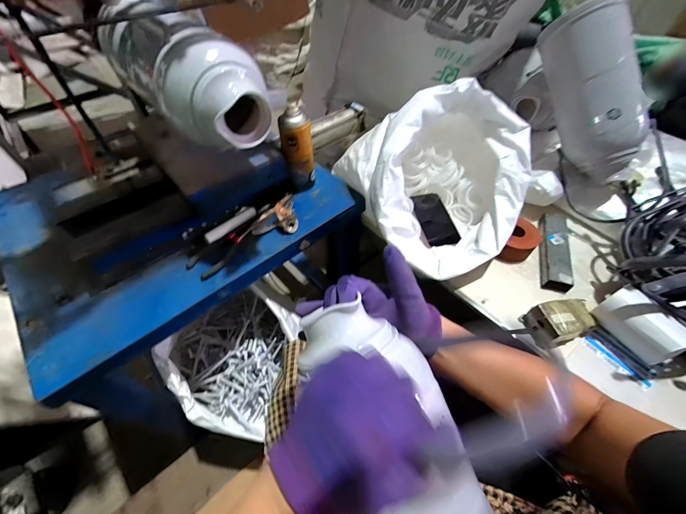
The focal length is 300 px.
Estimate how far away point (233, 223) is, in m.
0.612
